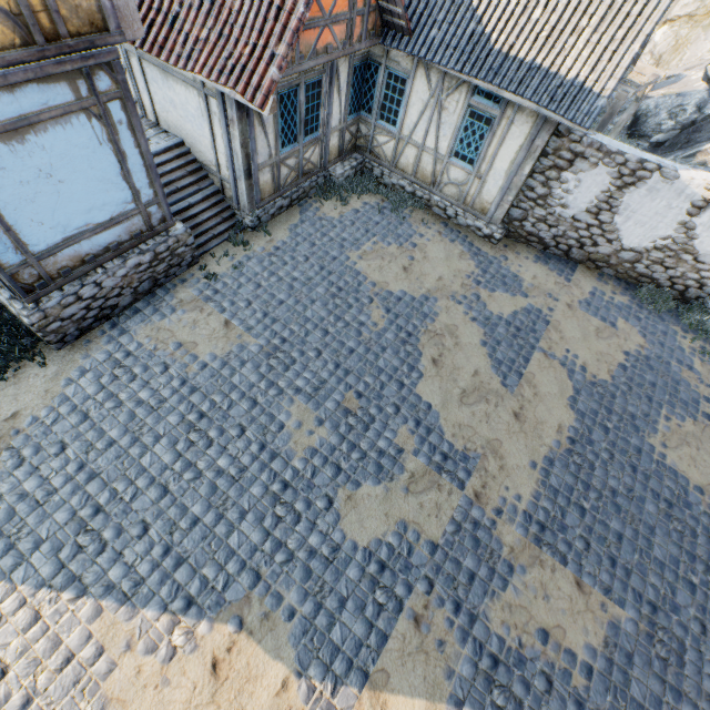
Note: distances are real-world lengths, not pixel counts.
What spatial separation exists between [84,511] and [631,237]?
13.4m

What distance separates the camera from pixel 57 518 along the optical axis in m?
5.30

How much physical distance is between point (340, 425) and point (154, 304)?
15.5ft

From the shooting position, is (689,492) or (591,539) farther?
(689,492)

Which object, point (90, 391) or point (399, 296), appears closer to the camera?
point (90, 391)

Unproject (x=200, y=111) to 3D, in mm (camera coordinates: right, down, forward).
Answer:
(-3273, -5150, 7508)

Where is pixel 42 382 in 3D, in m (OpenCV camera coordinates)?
(-5.59, 0.49, 6.36)

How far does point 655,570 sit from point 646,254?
782 cm

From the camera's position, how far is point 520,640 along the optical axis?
210 inches

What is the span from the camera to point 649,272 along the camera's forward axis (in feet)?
32.6

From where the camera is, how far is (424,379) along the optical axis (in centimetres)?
754

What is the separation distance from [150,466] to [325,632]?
12.2ft

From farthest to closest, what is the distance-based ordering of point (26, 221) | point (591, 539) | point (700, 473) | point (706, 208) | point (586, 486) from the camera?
point (706, 208) > point (700, 473) > point (586, 486) > point (591, 539) > point (26, 221)

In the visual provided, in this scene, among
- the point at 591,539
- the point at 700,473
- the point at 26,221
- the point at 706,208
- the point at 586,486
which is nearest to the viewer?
the point at 26,221

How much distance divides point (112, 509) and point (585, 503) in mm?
8109

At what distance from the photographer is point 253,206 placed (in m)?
8.94

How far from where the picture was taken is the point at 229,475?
5973mm

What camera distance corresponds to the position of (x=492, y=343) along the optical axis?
835 centimetres

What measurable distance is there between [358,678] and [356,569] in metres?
1.27

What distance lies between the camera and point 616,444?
24.2 feet

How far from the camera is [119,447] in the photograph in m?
5.96

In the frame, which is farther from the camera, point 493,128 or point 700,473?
point 493,128

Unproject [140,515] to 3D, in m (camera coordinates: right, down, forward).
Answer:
(-3.31, 2.47, 5.48)
